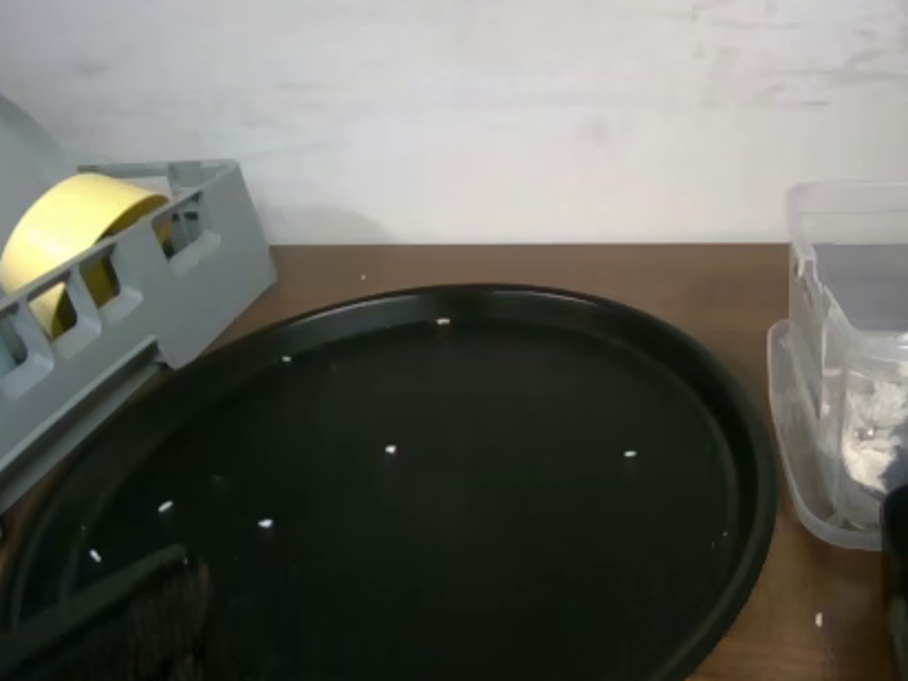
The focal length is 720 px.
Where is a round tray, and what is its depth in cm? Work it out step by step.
Location: (455, 470)
Edges: (42, 503), (774, 503)
Size in pixels = 774 - 42 = 732 px
Actual size ~ 35.6 cm
Distance = focal length * actual size / size in pixels = 720 * 35.6 / 732 = 35.0 cm
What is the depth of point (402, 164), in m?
0.63
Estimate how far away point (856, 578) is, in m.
0.30
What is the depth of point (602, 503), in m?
0.35
